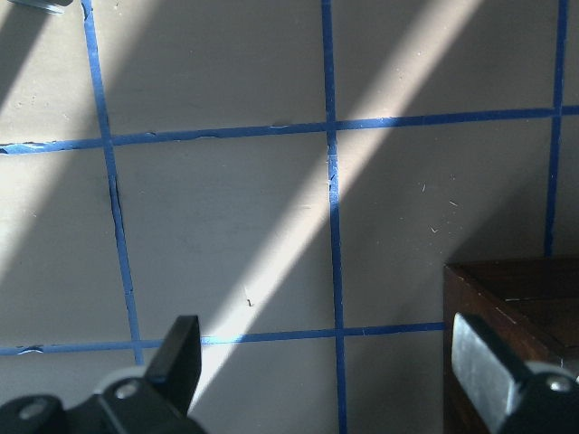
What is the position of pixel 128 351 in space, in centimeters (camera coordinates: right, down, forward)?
(-19.8, 15.9, 49.5)

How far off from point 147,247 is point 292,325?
0.186 meters

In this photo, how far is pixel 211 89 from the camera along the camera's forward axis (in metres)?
0.435

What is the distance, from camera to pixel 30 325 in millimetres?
488

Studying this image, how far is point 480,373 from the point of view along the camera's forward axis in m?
0.123

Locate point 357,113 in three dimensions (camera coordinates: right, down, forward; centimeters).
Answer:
(6.3, -10.7, 44.1)

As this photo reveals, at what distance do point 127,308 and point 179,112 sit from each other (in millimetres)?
230

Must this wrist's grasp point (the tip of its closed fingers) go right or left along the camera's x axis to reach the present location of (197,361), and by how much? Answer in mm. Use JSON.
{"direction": "left", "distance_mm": 44}

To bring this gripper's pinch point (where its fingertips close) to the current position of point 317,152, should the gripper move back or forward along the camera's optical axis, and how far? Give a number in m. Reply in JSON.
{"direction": "forward", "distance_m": 0.289}

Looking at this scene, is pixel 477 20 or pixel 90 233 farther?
pixel 90 233

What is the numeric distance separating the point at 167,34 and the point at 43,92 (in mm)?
143

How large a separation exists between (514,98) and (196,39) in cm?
33.1

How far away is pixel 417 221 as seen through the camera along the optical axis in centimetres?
46.5

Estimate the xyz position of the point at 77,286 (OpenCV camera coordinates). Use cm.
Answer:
(-24.9, 7.9, 47.8)

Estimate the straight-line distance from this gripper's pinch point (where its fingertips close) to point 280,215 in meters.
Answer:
0.307

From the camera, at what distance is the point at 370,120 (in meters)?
0.442

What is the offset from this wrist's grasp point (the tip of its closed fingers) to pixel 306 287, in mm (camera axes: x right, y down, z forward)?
(-1, 42, 320)

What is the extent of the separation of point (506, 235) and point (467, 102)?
0.153 metres

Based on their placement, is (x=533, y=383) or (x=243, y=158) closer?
(x=533, y=383)

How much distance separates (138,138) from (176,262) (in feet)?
0.460

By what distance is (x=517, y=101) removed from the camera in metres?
0.438

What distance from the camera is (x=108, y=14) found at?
420 millimetres

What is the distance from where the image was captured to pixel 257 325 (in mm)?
489

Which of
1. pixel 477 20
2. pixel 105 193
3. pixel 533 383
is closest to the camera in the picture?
pixel 533 383

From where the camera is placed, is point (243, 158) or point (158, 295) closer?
point (243, 158)

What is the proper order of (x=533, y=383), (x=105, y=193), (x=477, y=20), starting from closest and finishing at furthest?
1. (x=533, y=383)
2. (x=477, y=20)
3. (x=105, y=193)

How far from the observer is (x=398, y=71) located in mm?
432
